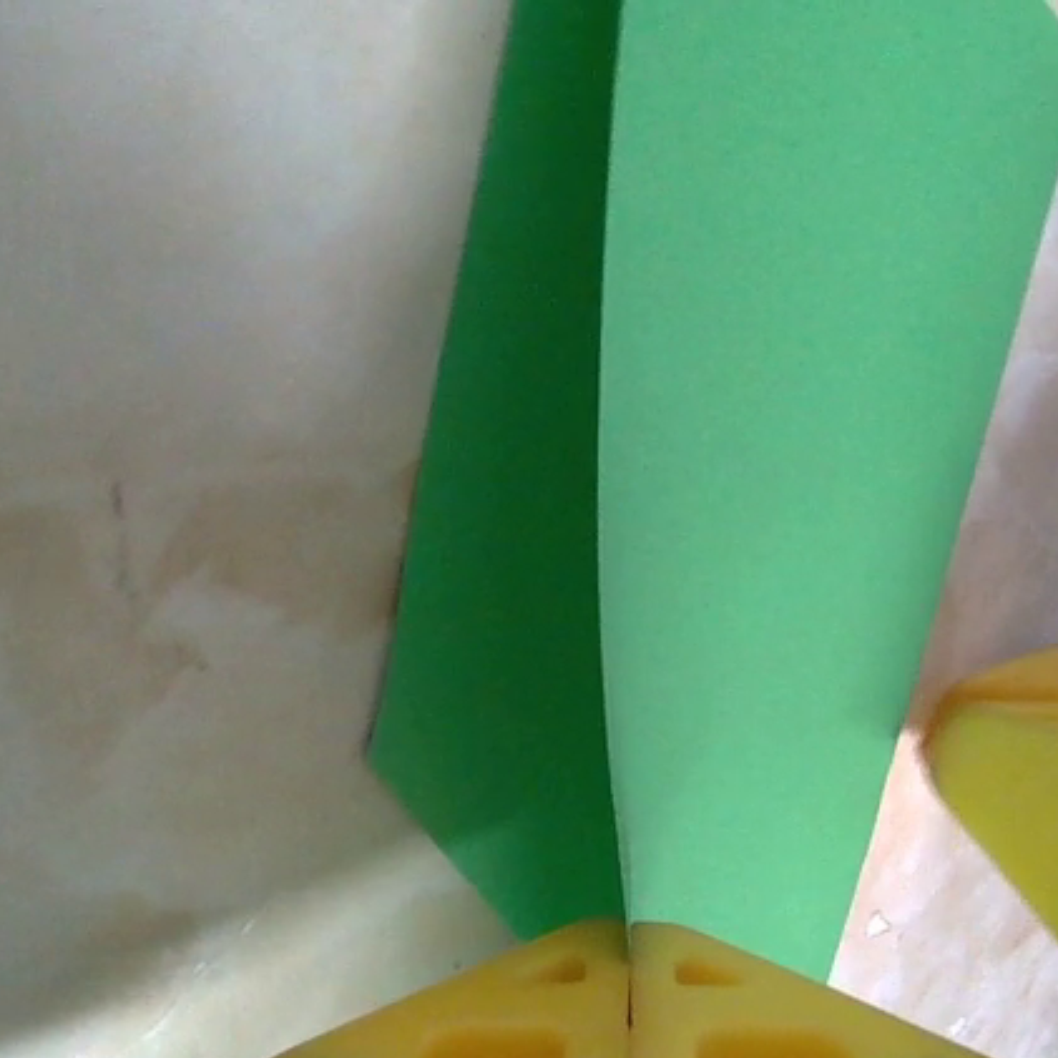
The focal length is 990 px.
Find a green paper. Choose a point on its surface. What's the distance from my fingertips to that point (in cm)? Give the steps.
Where the fingertips would meet: pixel (630, 972), depth ≈ 9.4 cm
Green paper: pixel (491, 722), depth ≈ 9.9 cm
Ahead = object depth - fingertip depth = 9.9 - 9.4 = 0.5 cm
Right of the fingertips ≈ -1.4 cm
Down from the fingertips ≈ -2.3 cm
Total distance = √(ahead² + right² + down²) = √(0.5² + (-1.4)² + (-2.3)²) = 2.7 cm
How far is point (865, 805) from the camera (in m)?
0.167
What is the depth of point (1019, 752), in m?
0.148
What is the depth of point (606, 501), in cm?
10.3
